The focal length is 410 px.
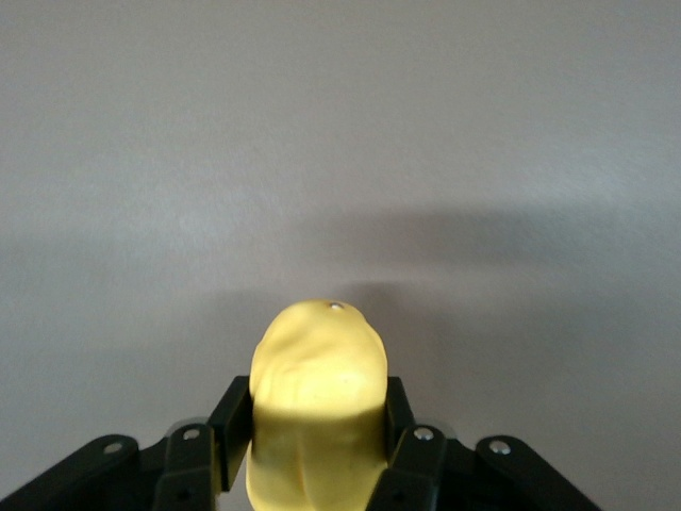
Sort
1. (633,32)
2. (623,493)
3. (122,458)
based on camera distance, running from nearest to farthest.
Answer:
(122,458), (633,32), (623,493)

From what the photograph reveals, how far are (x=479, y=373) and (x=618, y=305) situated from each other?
0.084 m

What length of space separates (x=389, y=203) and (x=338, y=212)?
2.8 centimetres

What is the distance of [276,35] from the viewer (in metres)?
0.217

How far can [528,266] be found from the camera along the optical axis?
0.222 metres

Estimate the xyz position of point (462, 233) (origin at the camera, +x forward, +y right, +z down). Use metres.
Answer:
(0.221, 0.064, -0.014)

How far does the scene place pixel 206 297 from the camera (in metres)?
0.228

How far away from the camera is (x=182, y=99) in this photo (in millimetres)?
220

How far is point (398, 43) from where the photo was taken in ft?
0.706

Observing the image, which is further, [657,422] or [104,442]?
[657,422]

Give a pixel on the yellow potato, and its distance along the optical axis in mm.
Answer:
(317, 399), 136 mm

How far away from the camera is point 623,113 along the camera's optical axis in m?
0.214

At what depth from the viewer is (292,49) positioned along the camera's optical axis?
21.7 centimetres

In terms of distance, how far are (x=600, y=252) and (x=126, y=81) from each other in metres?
0.272

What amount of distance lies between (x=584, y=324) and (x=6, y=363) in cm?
32.7

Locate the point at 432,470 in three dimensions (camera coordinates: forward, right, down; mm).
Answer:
(98, 21, 50)

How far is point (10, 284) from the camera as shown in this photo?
0.231 metres

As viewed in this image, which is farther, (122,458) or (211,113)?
(211,113)
